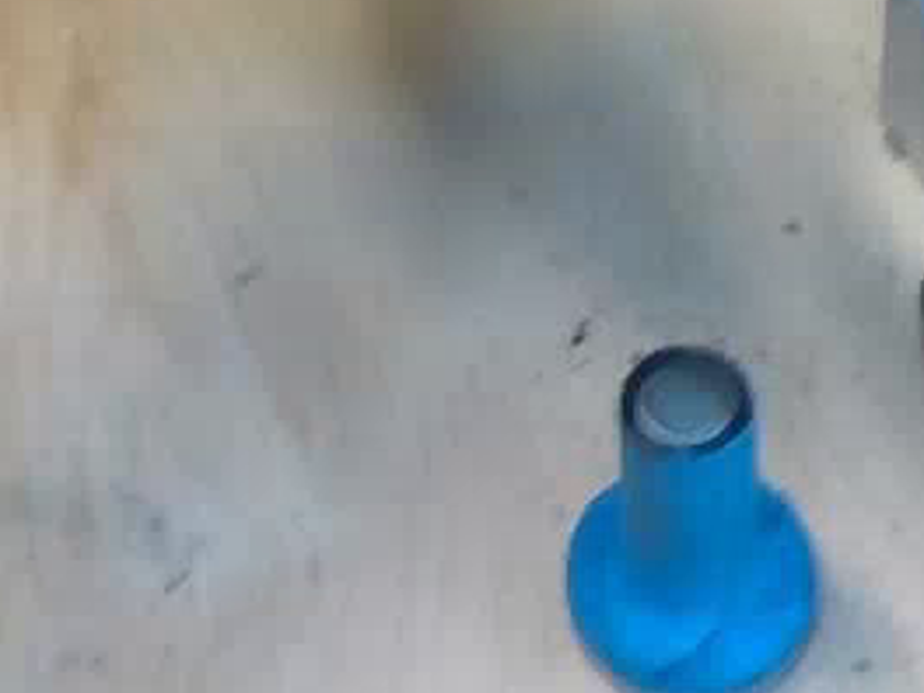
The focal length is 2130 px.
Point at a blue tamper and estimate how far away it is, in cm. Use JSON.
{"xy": [691, 561], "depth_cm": 39.3}
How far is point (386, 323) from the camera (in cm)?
48.3
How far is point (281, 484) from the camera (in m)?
0.455
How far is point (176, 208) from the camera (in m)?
0.510
